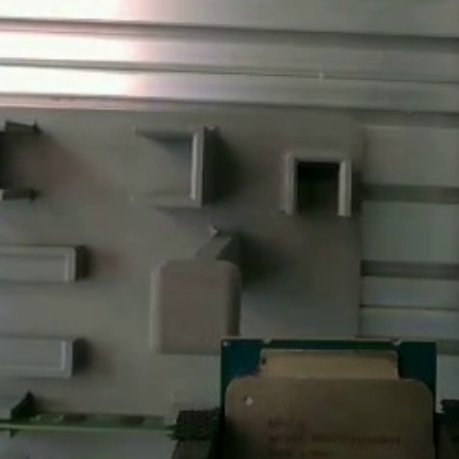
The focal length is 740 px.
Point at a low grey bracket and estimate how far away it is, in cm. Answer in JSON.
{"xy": [316, 177], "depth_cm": 37.2}
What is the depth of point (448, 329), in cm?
38.7
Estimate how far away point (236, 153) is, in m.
0.383
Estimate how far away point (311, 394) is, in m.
0.150
